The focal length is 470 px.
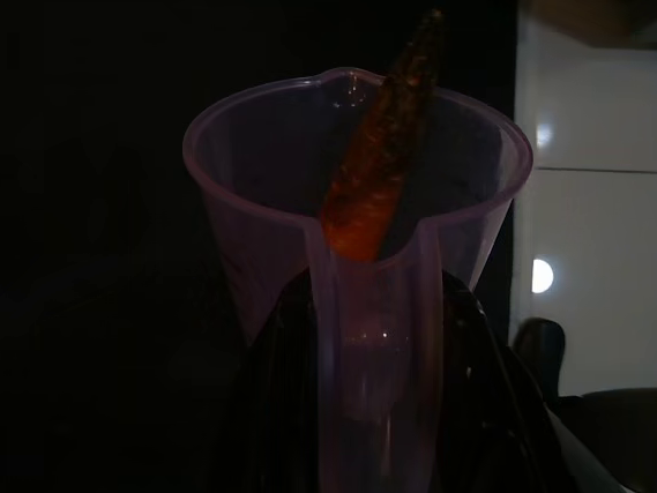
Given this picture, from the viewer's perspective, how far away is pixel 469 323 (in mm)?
76

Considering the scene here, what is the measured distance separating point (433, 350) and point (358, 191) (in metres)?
0.084

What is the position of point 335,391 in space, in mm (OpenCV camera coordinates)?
(1, 23, 76)

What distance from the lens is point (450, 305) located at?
3.14 inches

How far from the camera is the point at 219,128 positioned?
0.152 meters

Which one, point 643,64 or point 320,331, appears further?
point 643,64

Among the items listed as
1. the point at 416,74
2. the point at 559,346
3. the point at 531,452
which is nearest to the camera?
the point at 531,452

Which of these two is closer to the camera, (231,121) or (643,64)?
(231,121)

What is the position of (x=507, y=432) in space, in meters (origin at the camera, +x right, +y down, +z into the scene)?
(0.025, 0.026, 0.064)

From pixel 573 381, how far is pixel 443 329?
25.01 inches

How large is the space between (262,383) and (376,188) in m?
0.094

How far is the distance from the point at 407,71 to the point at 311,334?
0.094m

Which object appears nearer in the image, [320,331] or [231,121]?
[320,331]

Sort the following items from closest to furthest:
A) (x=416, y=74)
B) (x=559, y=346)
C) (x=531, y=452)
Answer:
(x=531, y=452), (x=416, y=74), (x=559, y=346)

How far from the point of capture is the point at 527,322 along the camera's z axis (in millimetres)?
611

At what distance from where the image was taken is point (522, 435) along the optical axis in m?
0.064

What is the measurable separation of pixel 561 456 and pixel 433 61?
0.110 meters

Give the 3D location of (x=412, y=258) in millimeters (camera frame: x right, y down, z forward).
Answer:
(16, 2, 87)

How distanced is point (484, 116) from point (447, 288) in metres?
0.084

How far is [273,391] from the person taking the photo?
69mm

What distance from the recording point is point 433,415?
7.8 cm

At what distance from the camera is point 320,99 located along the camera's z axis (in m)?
0.173

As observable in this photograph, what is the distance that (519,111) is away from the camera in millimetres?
664
